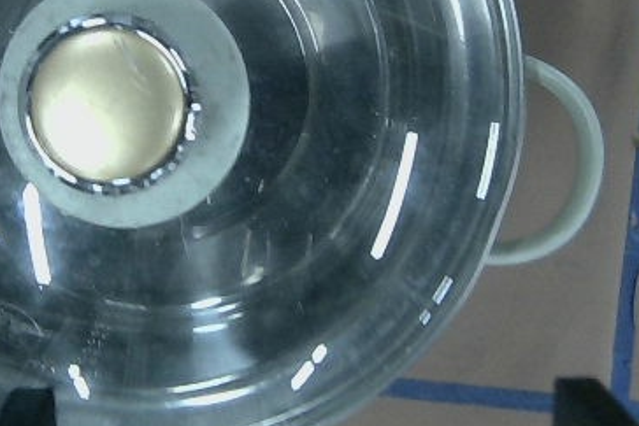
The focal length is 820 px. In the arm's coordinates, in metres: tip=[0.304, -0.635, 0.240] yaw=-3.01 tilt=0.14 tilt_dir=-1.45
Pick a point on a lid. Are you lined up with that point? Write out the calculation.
Lid: at (139, 113)
Going straight down, the gripper lands at: (266, 237)
Offset right in the picture ≈ -0.035 m
Offset up in the picture ≈ 0.058 m
Picture right, in the arm's axes = (cos(yaw), sin(yaw)) = (cos(-3.01), sin(-3.01)) = (-0.991, -0.131)
Picture up, in the arm's axes = (-sin(yaw), cos(yaw)) = (0.131, -0.991)
Move = offset right × picture right + offset up × picture up = -0.035 × (-0.991, -0.131) + 0.058 × (0.131, -0.991) = (0.042, -0.053) m
Target = tip + move = (0.304, -0.635) + (0.042, -0.053) = (0.346, -0.688) m
Length of the move = √(0.042² + (-0.053)²) = 0.068 m
Lined up (within 0.02 m)? 0.068 ≥ 0.02, so no
